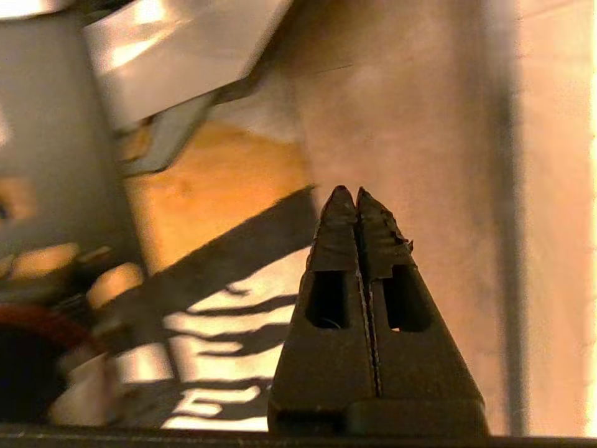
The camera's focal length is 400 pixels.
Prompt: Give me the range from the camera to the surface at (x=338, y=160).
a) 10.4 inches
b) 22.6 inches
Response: b

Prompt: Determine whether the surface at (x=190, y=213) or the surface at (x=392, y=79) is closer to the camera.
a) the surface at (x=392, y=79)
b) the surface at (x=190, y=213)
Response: a

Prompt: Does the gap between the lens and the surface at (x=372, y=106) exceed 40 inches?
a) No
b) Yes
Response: a

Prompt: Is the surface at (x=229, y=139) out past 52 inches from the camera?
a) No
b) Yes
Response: a

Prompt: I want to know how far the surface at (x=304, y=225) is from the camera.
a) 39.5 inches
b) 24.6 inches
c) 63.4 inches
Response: b

